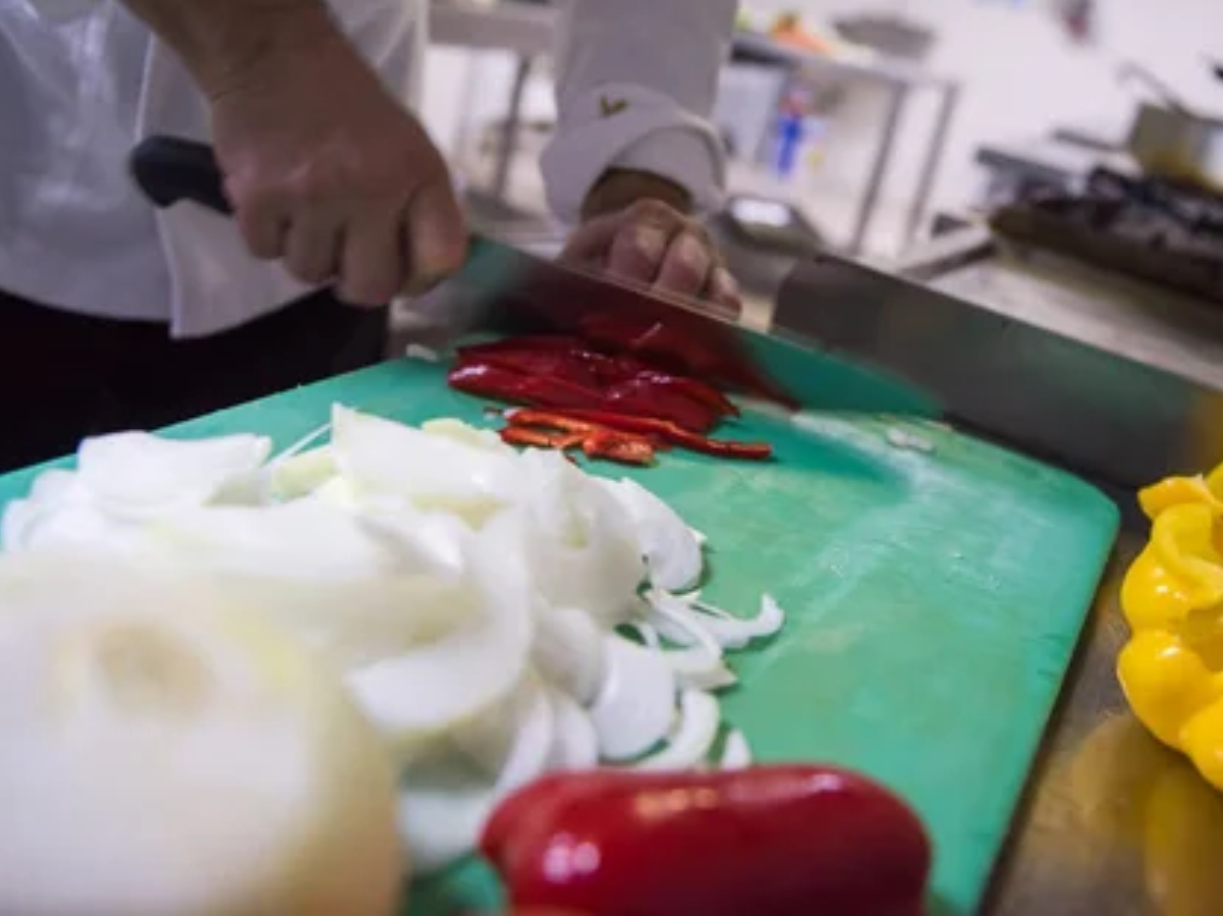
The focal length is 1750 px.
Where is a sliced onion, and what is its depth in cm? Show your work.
Location: (458, 655)
Edge pixels: (387, 737), (523, 564)
Apparent size = sqrt((523 - 387)**2 + (737 - 564)**2) = 220 px
Real size ~ 6.1 cm
Distance = focal length * real size / apparent size = 1750 * 6.1 / 220 = 48.5 cm
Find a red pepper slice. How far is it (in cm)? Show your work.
Location: (590, 366)
Edge pixels: (461, 349), (738, 407)
Apparent size = sqrt((738 - 461)**2 + (407 - 349)**2) = 283 px
Real size ~ 12.1 cm
Distance = focal length * real size / apparent size = 1750 * 12.1 / 283 = 74.8 cm
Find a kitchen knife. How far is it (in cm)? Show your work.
Location: (587, 307)
Edge pixels: (134, 166), (935, 413)
Apparent size = sqrt((935 - 134)**2 + (413 - 166)**2) = 838 px
Real size ~ 37.1 cm
Distance = focal length * real size / apparent size = 1750 * 37.1 / 838 = 77.5 cm
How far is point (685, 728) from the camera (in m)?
0.512
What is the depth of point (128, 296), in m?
0.791
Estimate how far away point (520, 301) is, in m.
0.792
